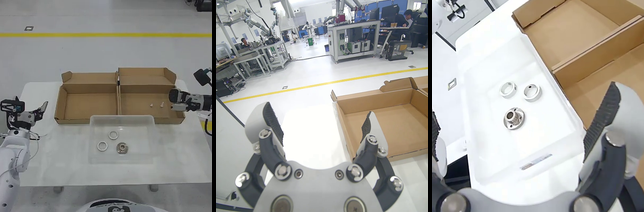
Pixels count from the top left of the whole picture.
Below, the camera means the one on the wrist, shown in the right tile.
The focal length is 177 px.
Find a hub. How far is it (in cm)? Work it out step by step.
Pixel: (513, 117)
Opposite edges: (503, 118), (524, 118)
Span in the image = 524 - 503 = 21 px
Physical span ~ 4.9 cm
Distance = focal length * physical span / span in the image = 177 * 4.9 / 21 = 41.3 cm
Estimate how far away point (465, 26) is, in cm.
110.4
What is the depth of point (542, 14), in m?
0.593
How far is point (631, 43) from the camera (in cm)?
36.4
